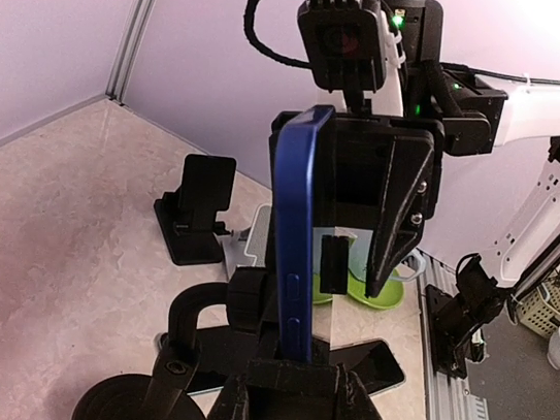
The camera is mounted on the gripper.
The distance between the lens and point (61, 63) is 0.503 meters.
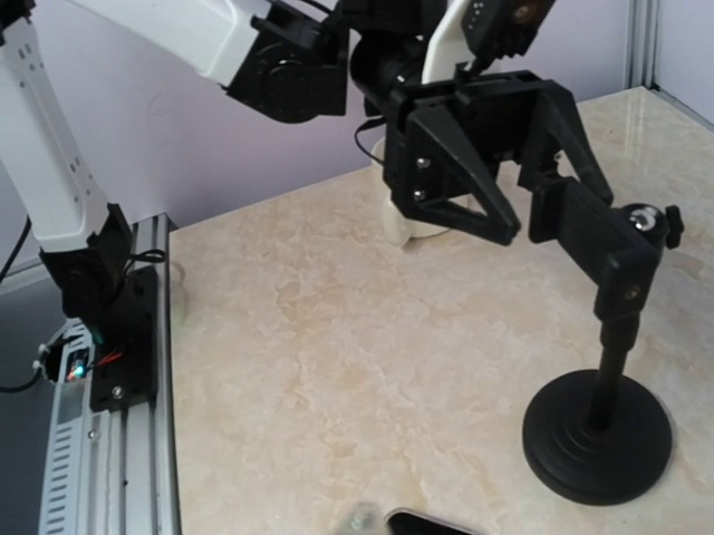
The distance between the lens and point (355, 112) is 0.746 meters.
